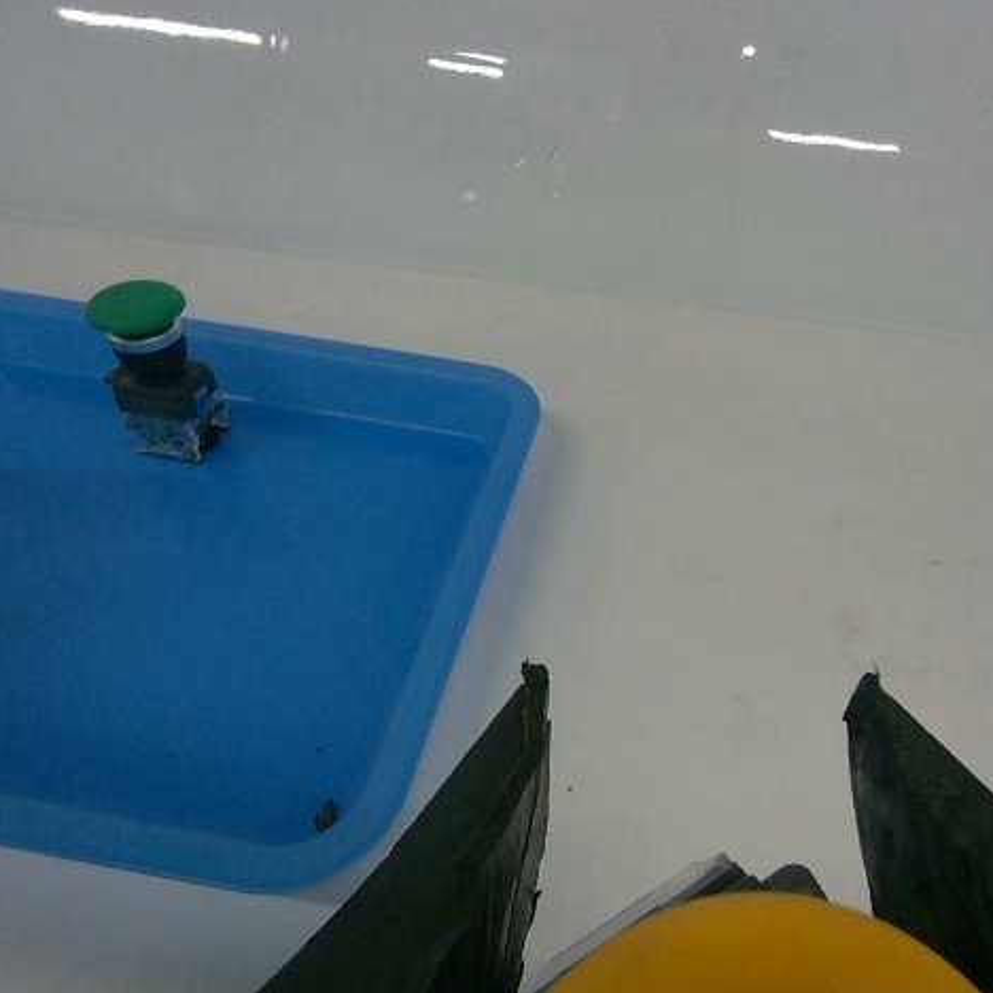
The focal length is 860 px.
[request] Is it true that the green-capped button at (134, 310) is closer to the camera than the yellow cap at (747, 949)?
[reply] no
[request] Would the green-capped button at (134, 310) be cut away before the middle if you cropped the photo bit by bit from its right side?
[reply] no
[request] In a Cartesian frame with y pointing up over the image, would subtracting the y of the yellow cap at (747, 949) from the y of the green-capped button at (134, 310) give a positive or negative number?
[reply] positive
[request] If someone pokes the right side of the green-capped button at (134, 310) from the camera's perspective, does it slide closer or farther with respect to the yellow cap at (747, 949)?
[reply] farther
